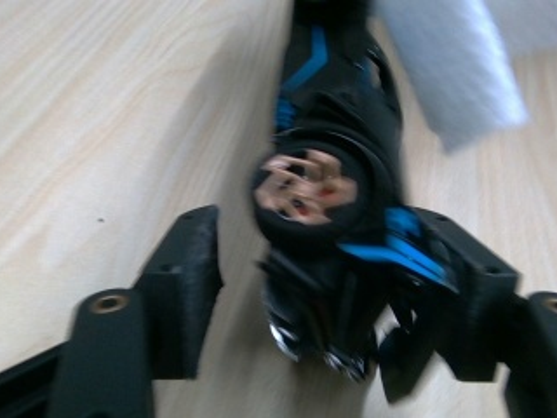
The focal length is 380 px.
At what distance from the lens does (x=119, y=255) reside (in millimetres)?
129

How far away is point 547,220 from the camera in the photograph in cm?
15.2

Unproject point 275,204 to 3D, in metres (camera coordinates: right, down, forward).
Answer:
(-0.001, -0.001, 0.081)

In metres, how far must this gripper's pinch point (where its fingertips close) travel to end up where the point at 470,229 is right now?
0.074

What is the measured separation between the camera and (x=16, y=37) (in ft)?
0.598

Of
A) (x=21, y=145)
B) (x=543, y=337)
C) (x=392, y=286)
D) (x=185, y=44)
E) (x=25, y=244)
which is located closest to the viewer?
(x=543, y=337)

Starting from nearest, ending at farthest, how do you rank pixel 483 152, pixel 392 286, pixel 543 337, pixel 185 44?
pixel 543 337, pixel 392 286, pixel 483 152, pixel 185 44

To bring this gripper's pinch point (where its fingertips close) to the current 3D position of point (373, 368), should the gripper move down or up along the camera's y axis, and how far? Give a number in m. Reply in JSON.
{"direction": "down", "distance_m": 0.042}

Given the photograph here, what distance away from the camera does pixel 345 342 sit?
0.084 m

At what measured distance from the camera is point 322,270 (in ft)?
0.267

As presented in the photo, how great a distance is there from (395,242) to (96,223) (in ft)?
0.345

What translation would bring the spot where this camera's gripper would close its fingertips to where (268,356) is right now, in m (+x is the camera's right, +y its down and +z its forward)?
(-0.012, 0.038, 0.003)

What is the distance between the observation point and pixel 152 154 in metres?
0.153

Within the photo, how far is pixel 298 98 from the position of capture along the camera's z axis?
96 mm

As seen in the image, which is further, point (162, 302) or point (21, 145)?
point (21, 145)

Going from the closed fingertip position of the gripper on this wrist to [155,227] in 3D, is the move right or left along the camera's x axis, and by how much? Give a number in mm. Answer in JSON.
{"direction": "left", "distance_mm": 53}

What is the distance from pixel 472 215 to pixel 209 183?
0.105 meters

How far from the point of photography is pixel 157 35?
7.58 inches

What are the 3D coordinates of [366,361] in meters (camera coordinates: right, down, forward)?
(0.021, 0.037, 0.091)

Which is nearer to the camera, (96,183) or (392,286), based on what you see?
(392,286)

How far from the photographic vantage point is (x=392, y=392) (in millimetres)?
89

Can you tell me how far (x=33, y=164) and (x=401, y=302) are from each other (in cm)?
14.2

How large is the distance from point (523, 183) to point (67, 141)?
0.192 metres

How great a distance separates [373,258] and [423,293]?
0.012 m

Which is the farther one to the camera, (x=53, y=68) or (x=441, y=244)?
(x=53, y=68)

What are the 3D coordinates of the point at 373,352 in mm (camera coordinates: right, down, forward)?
(23, 35, 91)

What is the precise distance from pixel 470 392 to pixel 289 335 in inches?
2.67
